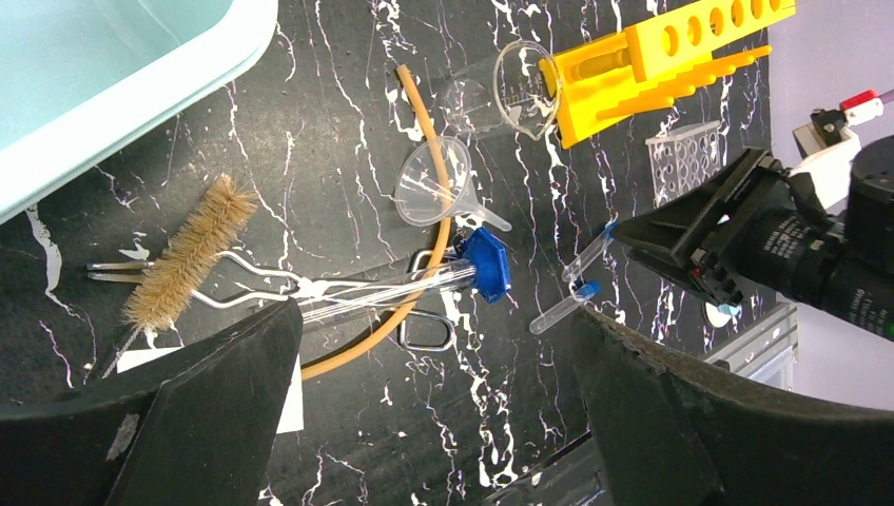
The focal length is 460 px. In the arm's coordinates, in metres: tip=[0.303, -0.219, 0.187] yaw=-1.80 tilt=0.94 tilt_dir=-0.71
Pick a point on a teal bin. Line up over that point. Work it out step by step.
Teal bin: at (110, 62)
Spot straight below the gripper: (293, 267)
Offset right in the picture ≈ -0.091 m
Offset up in the picture ≈ 0.110 m
Picture right, in the arm's axes = (cos(yaw), sin(yaw)) = (cos(-1.80), sin(-1.80)) = (-0.227, -0.974)
Picture up, in the arm's axes = (-sin(yaw), cos(yaw)) = (0.974, -0.227)
Move = offset right × picture right + offset up × picture up = -0.091 × (-0.227, -0.974) + 0.110 × (0.974, -0.227) = (0.128, 0.064) m
Goal = tip + move = (0.303, -0.219) + (0.128, 0.064) = (0.431, -0.155) m
Distance to move = √(0.128² + 0.064²) = 0.143 m
Lined up to begin with (within 0.02 m)? 0.143 ≥ 0.02, so no
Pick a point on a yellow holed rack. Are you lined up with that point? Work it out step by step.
Yellow holed rack: at (641, 67)
Spot straight below the gripper: (293, 267)
Offset right in the picture ≈ 0.217 m
Offset up in the picture ≈ 0.136 m
Picture right, in the arm's axes = (cos(yaw), sin(yaw)) = (cos(-1.80), sin(-1.80)) = (-0.227, -0.974)
Picture up, in the arm's axes = (-sin(yaw), cos(yaw)) = (0.974, -0.227)
Move = offset right × picture right + offset up × picture up = 0.217 × (-0.227, -0.974) + 0.136 × (0.974, -0.227) = (0.083, -0.242) m
Goal = tip + move = (0.303, -0.219) + (0.083, -0.242) = (0.386, -0.461) m
Distance to move = √(0.083² + (-0.242)²) = 0.256 m
Lined up (within 0.02 m)? 0.256 ≥ 0.02, so no
